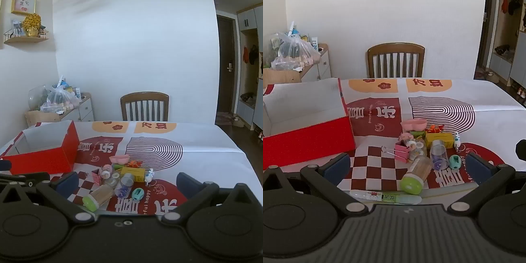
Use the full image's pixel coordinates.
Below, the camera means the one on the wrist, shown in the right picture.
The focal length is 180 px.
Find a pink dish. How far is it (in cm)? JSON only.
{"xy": [414, 124], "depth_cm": 47.9}
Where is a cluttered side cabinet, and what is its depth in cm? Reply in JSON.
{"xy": [274, 79], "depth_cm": 70.6}
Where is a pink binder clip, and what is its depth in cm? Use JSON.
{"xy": [401, 148], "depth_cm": 39.0}
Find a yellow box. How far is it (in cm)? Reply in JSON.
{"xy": [447, 138], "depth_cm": 44.3}
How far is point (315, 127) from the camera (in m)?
0.34
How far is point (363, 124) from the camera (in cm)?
51.1
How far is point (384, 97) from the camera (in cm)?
65.8
